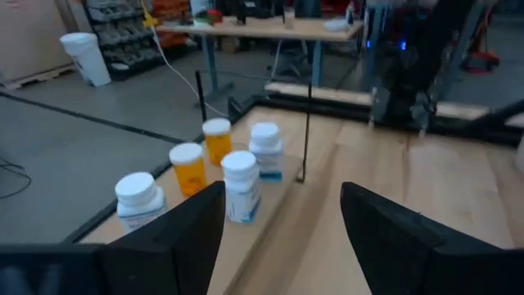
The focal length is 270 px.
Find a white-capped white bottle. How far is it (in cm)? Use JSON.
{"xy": [266, 146], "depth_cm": 36.6}
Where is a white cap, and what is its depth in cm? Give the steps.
Position in the image: (186, 152)
Endpoints: (169, 153), (202, 153)
Size in the image = 202 - 169 = 33 px
Real size ~ 4.6 cm
Distance from the camera = focal length * real size / size in the image = 270 * 4.6 / 33 = 37.6 cm
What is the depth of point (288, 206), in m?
0.42
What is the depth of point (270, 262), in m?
0.34
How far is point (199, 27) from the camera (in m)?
2.46
